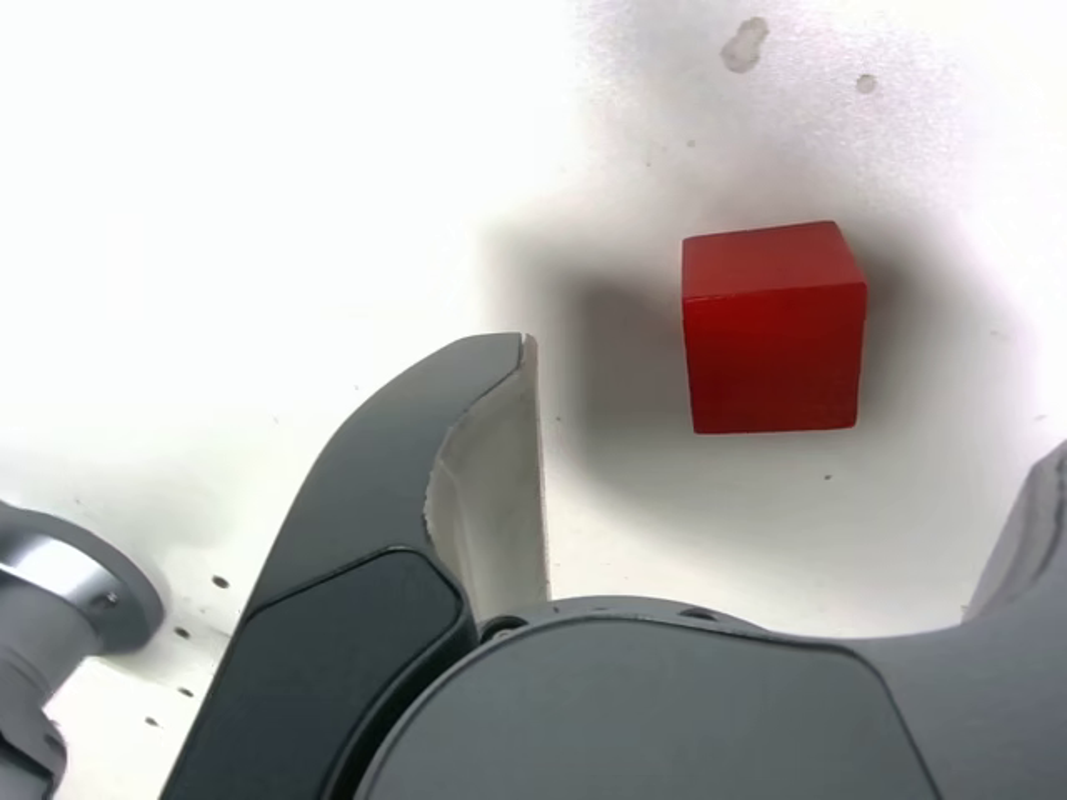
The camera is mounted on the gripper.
width across the red cube at (x=776, y=295)	1.6 in.
